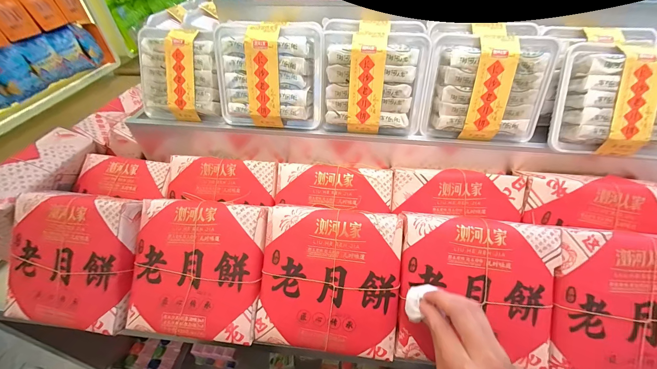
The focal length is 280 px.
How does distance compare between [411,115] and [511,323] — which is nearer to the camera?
[511,323]

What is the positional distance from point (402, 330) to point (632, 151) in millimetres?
409

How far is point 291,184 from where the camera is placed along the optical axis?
45.3 centimetres

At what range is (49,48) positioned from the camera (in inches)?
54.99

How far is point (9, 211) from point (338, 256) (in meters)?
0.492

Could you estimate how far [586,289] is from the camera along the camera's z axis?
13.51 inches

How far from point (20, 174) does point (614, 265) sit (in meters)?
0.840

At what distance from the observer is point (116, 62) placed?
1842mm

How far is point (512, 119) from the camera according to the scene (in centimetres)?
41.1

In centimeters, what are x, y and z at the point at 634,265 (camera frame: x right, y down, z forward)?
(37.2, 9.8, 33.8)

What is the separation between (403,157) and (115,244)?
461mm

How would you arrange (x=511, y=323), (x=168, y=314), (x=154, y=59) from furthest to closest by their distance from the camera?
1. (x=154, y=59)
2. (x=168, y=314)
3. (x=511, y=323)

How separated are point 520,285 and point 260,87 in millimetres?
451

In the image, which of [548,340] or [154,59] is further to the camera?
[154,59]

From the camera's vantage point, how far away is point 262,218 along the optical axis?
1.294ft

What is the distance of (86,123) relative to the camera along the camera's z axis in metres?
0.547

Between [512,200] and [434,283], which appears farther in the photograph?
[512,200]

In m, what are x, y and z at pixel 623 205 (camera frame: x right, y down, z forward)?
(0.416, 0.029, 0.393)

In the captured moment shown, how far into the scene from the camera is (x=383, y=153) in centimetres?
49.4

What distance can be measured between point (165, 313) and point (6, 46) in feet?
5.525

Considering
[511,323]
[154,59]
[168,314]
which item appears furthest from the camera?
[154,59]

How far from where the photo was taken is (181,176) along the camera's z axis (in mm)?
475

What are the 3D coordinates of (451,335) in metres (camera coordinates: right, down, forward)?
(0.120, 0.148, 0.272)
